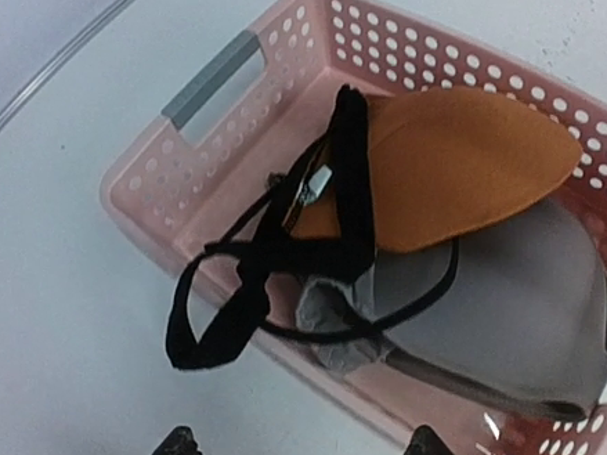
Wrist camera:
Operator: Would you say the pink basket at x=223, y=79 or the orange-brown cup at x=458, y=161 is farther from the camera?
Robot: The pink basket
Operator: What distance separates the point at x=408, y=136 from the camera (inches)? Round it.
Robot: Approx. 9 in
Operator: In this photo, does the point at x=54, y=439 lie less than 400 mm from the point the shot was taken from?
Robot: Yes
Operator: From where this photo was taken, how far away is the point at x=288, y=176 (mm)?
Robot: Approx. 269 mm
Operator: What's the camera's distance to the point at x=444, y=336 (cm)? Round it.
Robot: Approx. 21 cm
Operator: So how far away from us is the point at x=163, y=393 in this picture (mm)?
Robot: Approx. 281 mm
